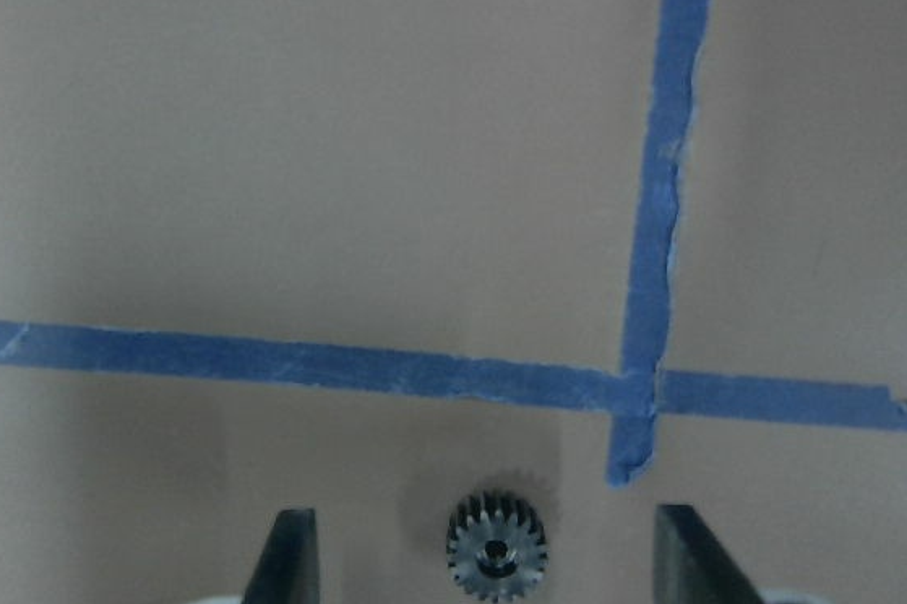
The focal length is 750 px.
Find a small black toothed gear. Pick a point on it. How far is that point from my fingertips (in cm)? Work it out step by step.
Where the fingertips would meet: pixel (482, 539), depth ≈ 16.0 cm
Small black toothed gear: pixel (497, 538), depth ≈ 16.6 cm
Forward = object depth − fingertip depth = 16.6 − 16.0 = 0.6 cm
Right of the fingertips ≈ 0.4 cm
Down from the fingertips ≈ 0.2 cm
Straight-line distance = √(forward² + right² + down²) = √(0.6² + 0.4² + 0.2²) = 0.7 cm
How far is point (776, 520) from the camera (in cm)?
17.0
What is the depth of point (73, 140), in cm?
16.3
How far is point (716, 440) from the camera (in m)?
0.168
